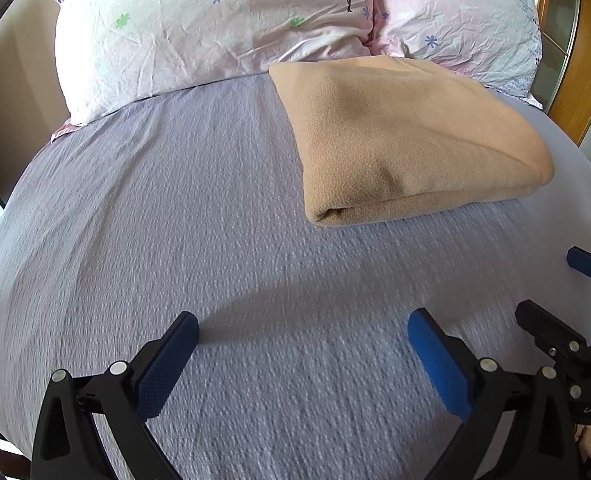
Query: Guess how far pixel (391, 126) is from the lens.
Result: 12.6 centimeters.
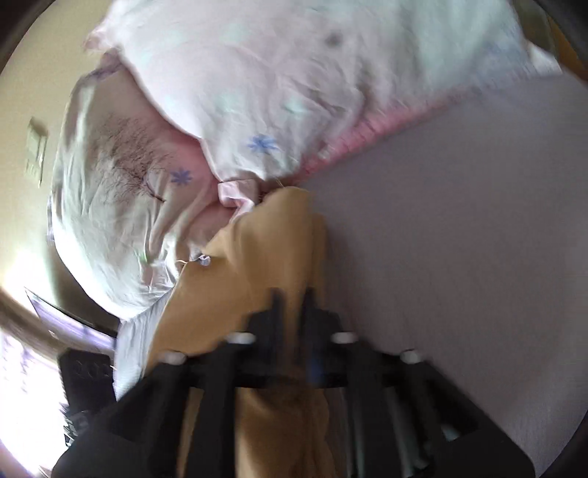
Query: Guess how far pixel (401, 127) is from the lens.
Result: 18.7 centimeters.
